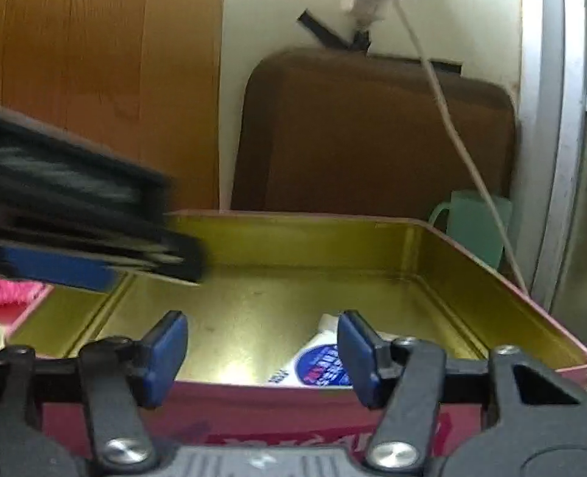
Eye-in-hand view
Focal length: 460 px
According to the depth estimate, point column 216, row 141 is 43.0 centimetres from the camera.
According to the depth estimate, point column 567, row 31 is 46.0 centimetres from the camera.
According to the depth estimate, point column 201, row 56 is 40.0 centimetres from the camera.
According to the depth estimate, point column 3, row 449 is 5.5 centimetres from the camera.
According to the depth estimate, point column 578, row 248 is 49.7 centimetres from the camera.
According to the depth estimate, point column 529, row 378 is 8.9 centimetres from the camera.
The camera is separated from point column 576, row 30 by 45.3 centimetres.
